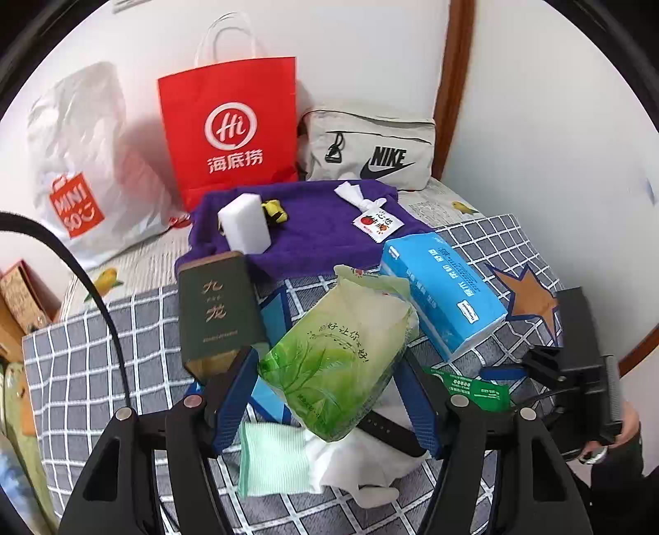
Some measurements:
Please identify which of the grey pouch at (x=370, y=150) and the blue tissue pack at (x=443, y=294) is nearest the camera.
blue tissue pack

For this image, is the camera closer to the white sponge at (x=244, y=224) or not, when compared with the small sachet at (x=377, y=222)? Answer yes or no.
yes

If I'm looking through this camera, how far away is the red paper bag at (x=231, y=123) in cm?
33

